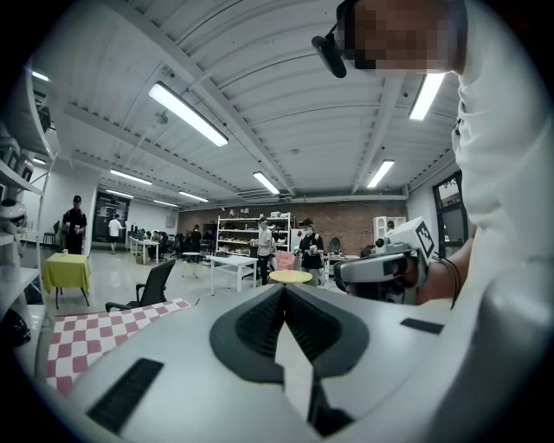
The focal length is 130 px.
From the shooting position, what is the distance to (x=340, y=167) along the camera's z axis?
284.1 cm

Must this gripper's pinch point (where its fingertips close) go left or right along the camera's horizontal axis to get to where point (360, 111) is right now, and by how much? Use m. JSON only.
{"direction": "right", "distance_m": 1.117}

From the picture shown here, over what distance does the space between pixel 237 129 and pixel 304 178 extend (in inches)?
94.39

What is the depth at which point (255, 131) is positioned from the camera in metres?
1.91

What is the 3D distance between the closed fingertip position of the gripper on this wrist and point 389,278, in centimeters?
15.2

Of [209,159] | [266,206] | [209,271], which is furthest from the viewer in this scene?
[266,206]

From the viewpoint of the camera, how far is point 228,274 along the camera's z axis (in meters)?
3.76

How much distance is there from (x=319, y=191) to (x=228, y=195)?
3507 mm

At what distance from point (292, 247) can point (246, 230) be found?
5.839ft

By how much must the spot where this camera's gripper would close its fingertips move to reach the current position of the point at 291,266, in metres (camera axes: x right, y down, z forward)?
(0.330, 1.196, 3.280)

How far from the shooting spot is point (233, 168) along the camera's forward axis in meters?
3.14

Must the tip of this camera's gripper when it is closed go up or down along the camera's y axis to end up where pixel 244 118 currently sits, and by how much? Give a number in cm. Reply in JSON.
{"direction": "up", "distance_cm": 157.5}

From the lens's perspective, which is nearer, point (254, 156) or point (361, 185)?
point (254, 156)

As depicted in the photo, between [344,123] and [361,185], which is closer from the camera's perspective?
[344,123]

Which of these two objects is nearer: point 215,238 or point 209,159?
point 209,159

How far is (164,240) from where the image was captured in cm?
450.8

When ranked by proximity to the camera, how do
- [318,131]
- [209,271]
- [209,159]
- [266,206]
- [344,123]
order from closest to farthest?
[344,123], [318,131], [209,159], [209,271], [266,206]

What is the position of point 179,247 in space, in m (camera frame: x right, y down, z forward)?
(-4.428, 1.185, 4.967)

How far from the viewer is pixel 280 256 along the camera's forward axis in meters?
3.82

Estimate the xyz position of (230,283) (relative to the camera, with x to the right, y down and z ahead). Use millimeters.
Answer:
(-1232, 1615, 3053)

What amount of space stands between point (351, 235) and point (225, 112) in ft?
14.46

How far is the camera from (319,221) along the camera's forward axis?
431.2cm

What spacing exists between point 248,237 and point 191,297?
2.95 metres

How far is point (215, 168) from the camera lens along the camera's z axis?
309.7cm

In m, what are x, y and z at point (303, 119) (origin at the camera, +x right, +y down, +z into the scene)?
(0.365, -1.496, 1.635)

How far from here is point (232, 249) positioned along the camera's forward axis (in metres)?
4.90

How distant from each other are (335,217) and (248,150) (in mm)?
3338
